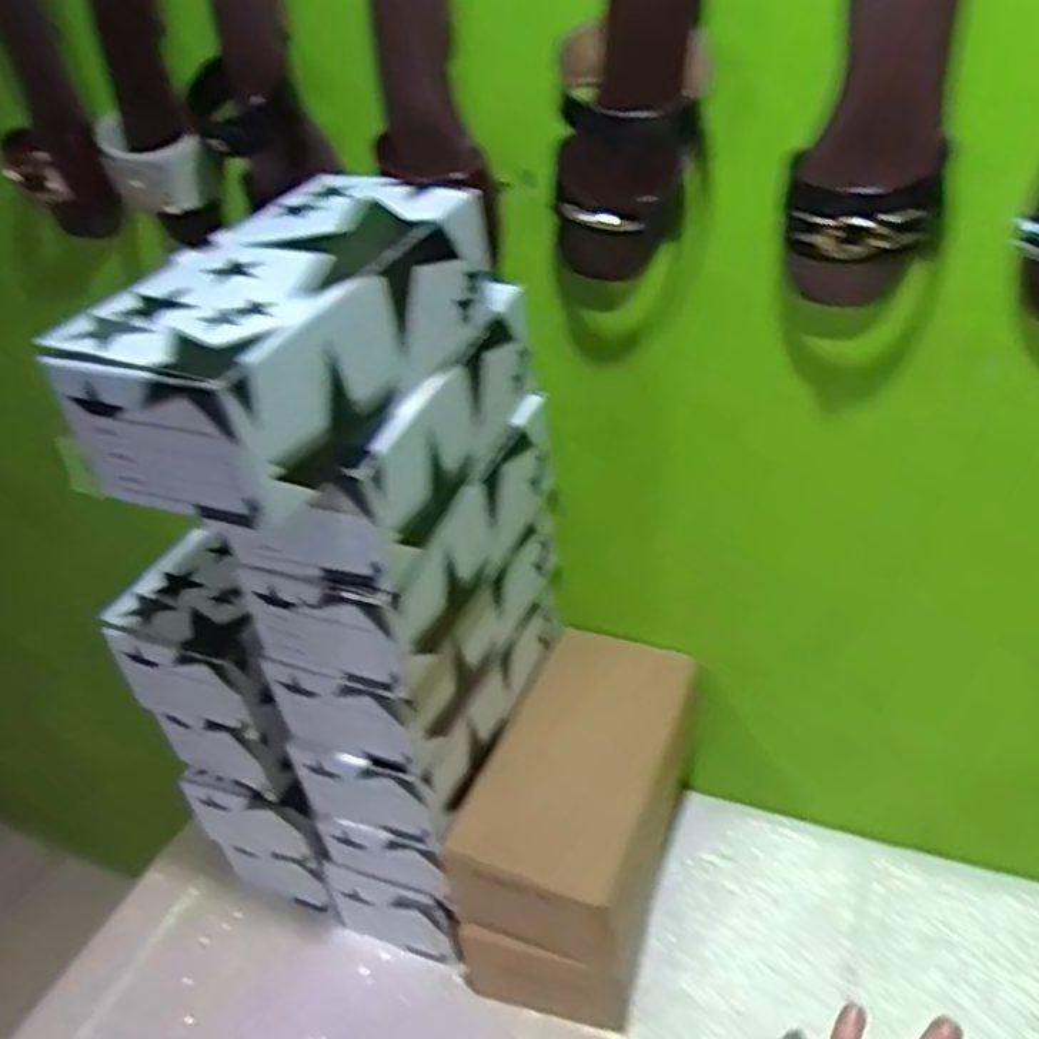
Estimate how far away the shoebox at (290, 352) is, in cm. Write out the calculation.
Endpoints: (83, 456), (486, 226)
Physical size ≈ 27.9 cm
Size in pixels = sqrt((486 - 83)^2 + (456 - 226)^2) = 464 px
Focal length ≈ 920 px
Depth = focal length * physical size / size in pixels = 920 * 27.9 / 464 = 55.3 cm
